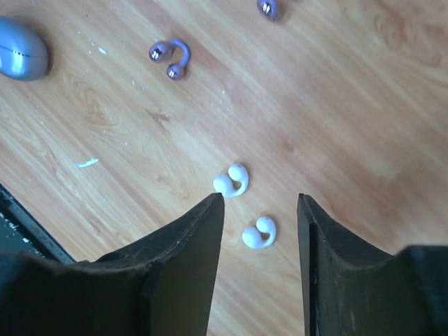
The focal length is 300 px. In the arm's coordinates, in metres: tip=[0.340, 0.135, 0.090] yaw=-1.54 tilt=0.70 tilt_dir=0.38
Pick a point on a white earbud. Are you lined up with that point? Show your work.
White earbud: pixel (253, 241)
Going straight down, the gripper lands at: (291, 167)
Offset right in the image ~ -0.028 m
Offset up in the image ~ -0.059 m
Image right, in the arm's axes = (cos(yaw), sin(yaw)) = (cos(-1.54), sin(-1.54)) = (0.031, -1.000)
Image up, in the arm's axes = (-sin(yaw), cos(yaw)) = (1.000, 0.031)
Move = offset right * image right + offset up * image up = -0.028 * (0.031, -1.000) + (-0.059) * (1.000, 0.031) = (-0.060, 0.026) m
Goal = tip + move = (0.340, 0.135) + (-0.060, 0.026) = (0.280, 0.161) m
Length of the move = sqrt((-0.060)**2 + 0.026**2) = 0.065 m
Lined up (within 0.02 m)? 0.065 >= 0.02, so no
